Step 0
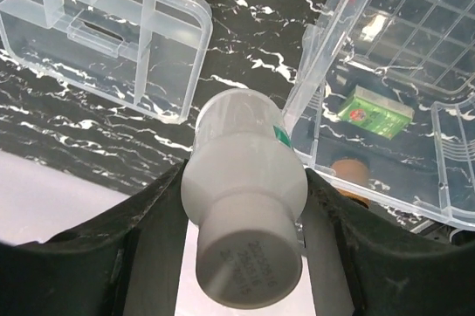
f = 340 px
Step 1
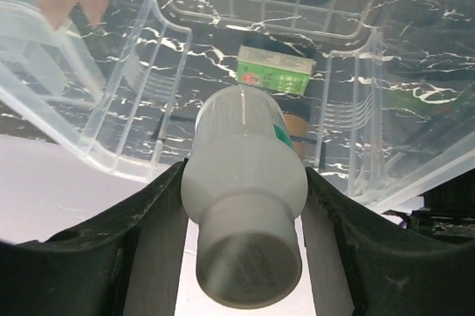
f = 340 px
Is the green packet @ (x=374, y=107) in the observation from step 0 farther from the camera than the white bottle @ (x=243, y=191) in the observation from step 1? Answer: yes
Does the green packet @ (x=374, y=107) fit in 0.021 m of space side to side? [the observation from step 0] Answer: no
